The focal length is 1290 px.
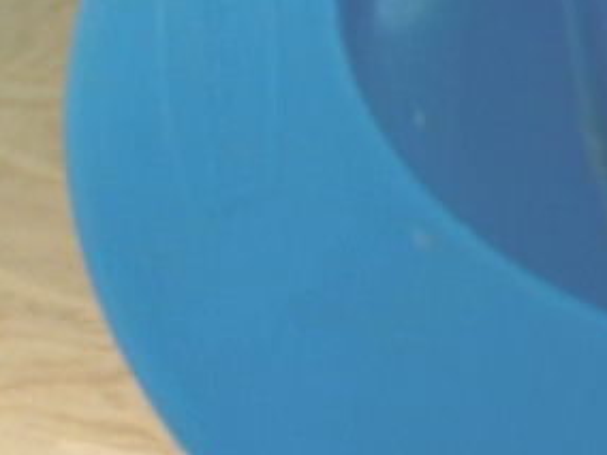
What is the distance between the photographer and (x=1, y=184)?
0.530 metres

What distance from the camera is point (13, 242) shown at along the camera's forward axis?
0.513 meters

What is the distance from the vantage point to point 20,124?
543 mm

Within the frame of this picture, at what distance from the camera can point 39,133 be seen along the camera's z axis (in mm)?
540

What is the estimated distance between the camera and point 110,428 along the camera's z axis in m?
0.465

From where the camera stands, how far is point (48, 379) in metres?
0.480

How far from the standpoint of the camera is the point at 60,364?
482mm
